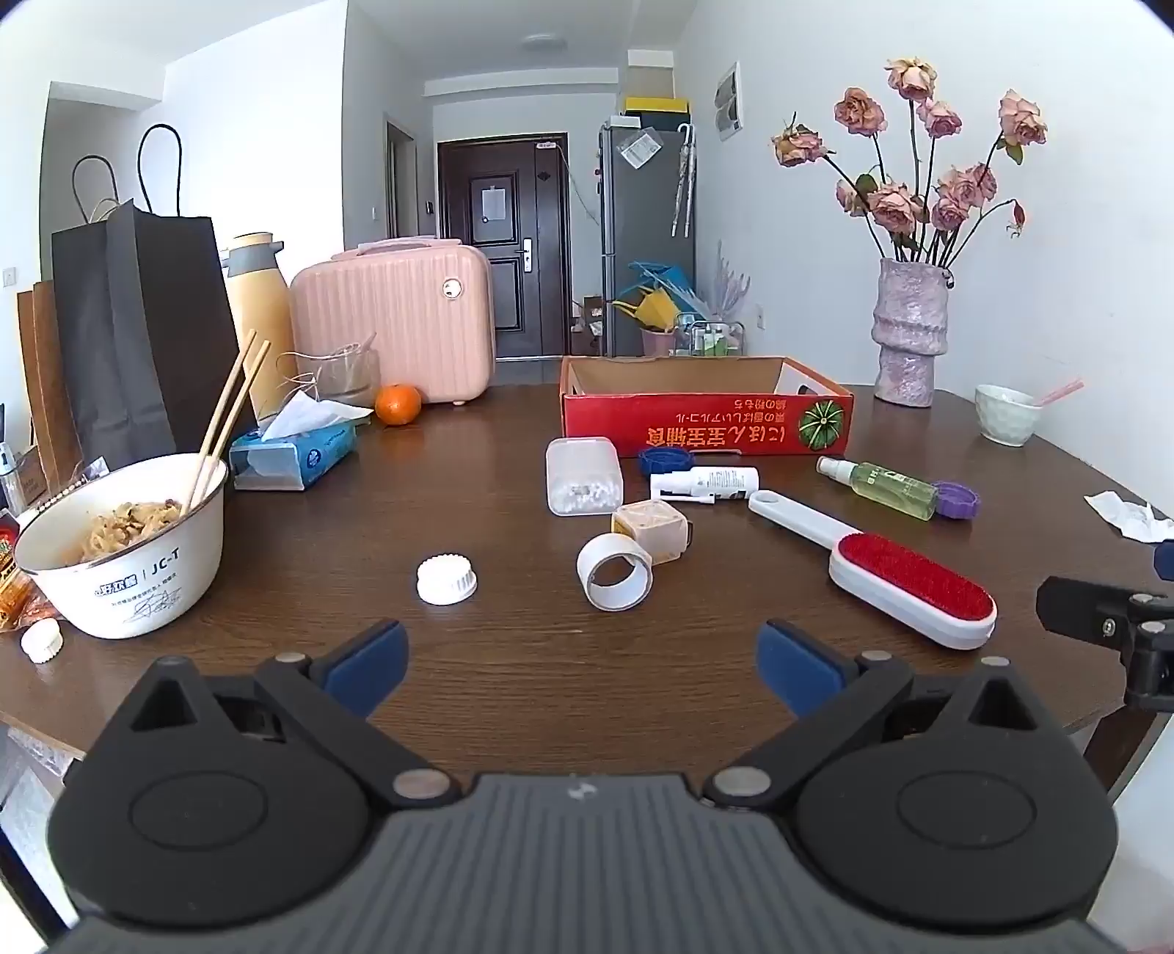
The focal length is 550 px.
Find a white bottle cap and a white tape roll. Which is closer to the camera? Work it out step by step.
White bottle cap: at (833, 468), depth ~ 50.9 cm
White tape roll: at (613, 597), depth ~ 34.7 cm
Depths: 34.7 < 50.9
Closer to the camera: white tape roll
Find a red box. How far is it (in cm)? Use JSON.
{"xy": [748, 405], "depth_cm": 56.7}
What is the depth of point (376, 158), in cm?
294.5
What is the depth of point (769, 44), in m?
1.52
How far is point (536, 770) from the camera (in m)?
0.23
